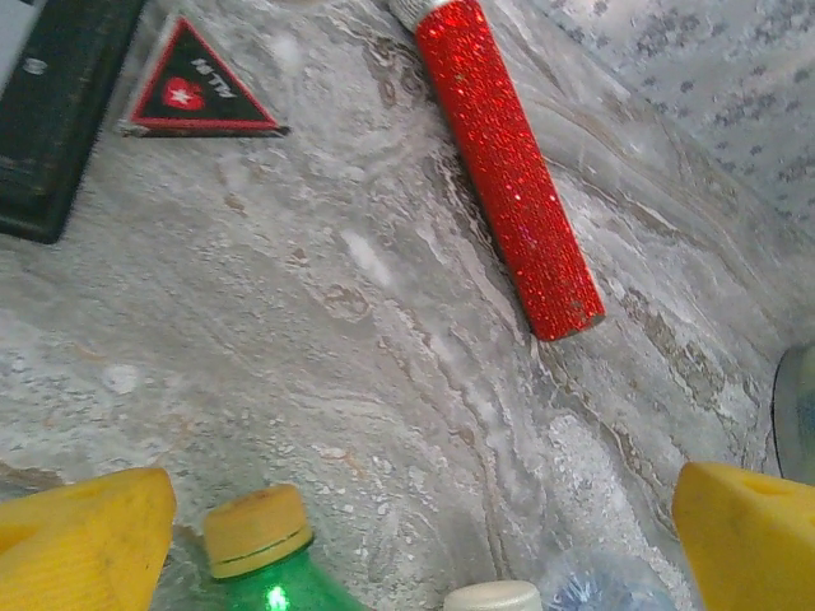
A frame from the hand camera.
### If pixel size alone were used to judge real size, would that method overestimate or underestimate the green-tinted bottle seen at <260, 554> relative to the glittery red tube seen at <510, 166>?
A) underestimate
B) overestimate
B) overestimate

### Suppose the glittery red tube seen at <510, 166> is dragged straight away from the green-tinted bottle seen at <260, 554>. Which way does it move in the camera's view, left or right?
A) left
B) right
B) right

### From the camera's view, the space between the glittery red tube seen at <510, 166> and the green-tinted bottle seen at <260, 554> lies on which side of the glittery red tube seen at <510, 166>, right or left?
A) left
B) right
A) left

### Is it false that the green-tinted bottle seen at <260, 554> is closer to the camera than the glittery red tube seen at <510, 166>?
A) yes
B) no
B) no

